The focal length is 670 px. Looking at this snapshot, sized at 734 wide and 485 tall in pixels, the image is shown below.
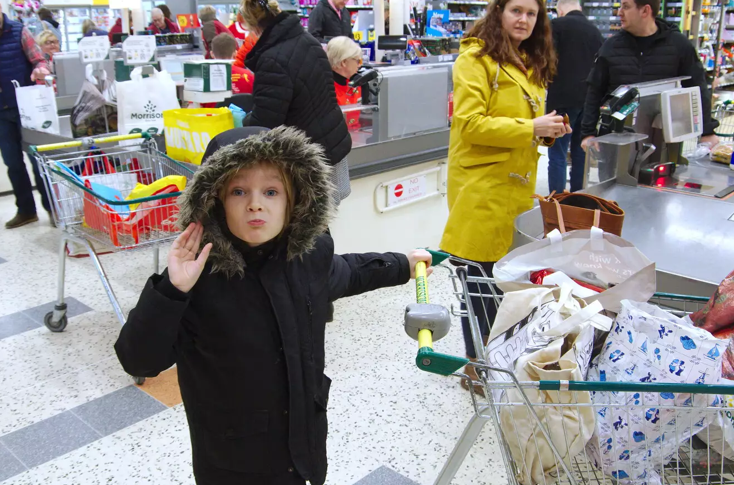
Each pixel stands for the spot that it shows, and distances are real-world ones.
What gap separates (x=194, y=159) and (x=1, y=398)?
1301 millimetres

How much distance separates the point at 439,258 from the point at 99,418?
5.59 ft

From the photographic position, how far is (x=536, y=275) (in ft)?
5.61

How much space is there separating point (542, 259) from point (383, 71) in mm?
2407

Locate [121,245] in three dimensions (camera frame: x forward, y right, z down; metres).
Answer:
(2.84, -1.04, 0.01)

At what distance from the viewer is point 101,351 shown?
3.16 m

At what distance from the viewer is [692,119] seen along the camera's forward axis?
10.5 feet

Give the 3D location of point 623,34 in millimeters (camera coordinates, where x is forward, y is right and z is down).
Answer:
(3895, 1478, -1203)

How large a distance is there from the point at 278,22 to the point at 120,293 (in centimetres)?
182

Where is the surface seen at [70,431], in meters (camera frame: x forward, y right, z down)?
(2.52, -1.11, 0.71)

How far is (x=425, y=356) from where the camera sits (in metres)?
1.20

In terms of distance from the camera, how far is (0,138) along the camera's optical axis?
4.91 metres

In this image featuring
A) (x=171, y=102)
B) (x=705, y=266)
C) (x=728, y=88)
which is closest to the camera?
(x=705, y=266)

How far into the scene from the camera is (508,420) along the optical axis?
4.58 ft

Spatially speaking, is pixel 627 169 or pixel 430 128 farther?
pixel 430 128

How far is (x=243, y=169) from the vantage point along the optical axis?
128 cm

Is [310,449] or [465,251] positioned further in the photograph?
[465,251]

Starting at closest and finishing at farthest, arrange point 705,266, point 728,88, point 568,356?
point 568,356 < point 705,266 < point 728,88

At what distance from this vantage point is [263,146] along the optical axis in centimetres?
125

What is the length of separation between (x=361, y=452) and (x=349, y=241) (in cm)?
167

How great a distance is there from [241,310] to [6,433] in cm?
173

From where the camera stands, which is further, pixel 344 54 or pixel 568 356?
pixel 344 54

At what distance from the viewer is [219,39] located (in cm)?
585
